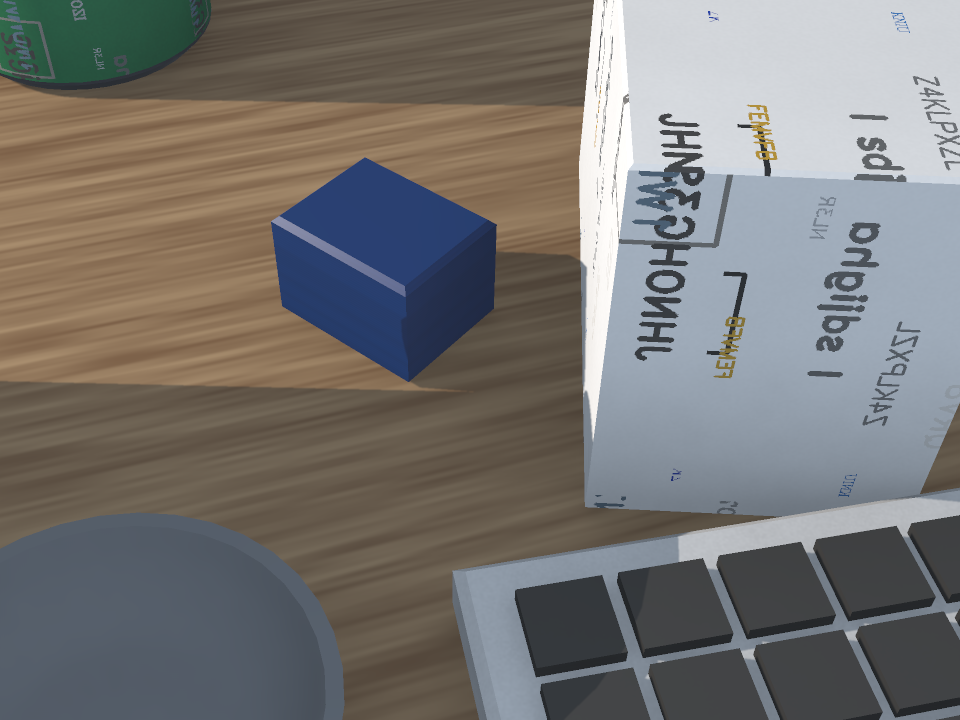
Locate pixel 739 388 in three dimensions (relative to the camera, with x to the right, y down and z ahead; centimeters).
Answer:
(4.7, 0.5, 22.3)

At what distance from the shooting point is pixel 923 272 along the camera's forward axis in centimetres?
20.2

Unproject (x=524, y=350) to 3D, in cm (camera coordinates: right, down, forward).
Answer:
(1.0, -0.2, 28.3)

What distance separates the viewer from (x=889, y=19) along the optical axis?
0.22m

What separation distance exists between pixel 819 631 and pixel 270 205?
7.00 inches

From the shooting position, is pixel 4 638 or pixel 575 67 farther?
pixel 575 67

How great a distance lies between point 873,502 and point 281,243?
0.14 m

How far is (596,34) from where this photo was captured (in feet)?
0.93

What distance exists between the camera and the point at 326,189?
278 millimetres

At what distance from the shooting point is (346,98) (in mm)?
354

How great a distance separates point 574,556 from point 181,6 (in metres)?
0.22

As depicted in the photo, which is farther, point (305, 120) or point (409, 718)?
point (305, 120)

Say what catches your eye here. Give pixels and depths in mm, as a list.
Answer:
- block (386, 266): 260 mm

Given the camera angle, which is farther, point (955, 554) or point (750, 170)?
point (955, 554)

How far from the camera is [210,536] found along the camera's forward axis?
22.0cm

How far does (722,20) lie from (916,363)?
0.231 feet

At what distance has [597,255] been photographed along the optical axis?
24.7 centimetres

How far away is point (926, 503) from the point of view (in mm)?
236
